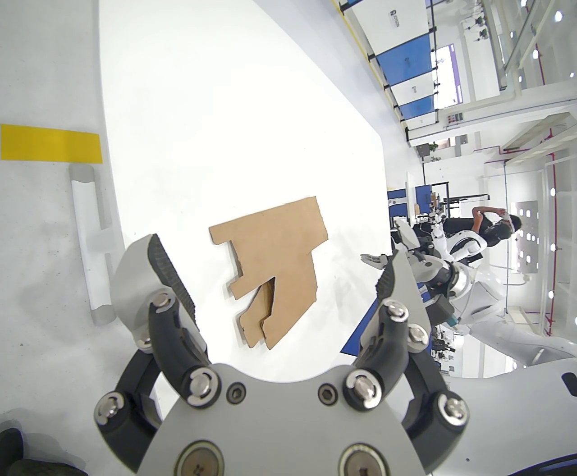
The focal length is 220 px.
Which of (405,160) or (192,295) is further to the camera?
(405,160)

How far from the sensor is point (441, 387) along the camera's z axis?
2.74 inches

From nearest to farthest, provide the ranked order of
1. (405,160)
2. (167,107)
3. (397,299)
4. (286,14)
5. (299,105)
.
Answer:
(397,299) → (167,107) → (299,105) → (286,14) → (405,160)

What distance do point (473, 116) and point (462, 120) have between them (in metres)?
0.260

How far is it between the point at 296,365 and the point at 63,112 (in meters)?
0.914

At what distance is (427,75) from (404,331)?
624.7cm

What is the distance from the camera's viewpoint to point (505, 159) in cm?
557.9

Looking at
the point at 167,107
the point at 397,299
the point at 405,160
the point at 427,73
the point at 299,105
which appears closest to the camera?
the point at 397,299

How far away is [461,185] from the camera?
602.7 cm

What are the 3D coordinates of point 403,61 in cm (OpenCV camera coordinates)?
(235.1, -351.7, 390.3)

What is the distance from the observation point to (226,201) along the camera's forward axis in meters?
0.226

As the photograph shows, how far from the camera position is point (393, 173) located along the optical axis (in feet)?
15.692

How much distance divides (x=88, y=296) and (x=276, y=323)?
676 mm

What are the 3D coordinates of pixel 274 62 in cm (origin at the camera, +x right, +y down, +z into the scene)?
(-1.0, -26.8, 30.8)

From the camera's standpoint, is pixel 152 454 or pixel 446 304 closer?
pixel 152 454

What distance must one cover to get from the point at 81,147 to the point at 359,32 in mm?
4541

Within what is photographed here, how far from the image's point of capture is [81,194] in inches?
24.14

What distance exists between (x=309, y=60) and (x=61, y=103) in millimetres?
723

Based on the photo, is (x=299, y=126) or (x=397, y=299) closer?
(x=397, y=299)

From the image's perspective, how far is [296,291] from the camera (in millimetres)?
321

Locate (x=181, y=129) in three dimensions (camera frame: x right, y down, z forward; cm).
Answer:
(-8.9, -10.2, 18.7)

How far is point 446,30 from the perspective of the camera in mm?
4175

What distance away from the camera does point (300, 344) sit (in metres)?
0.326
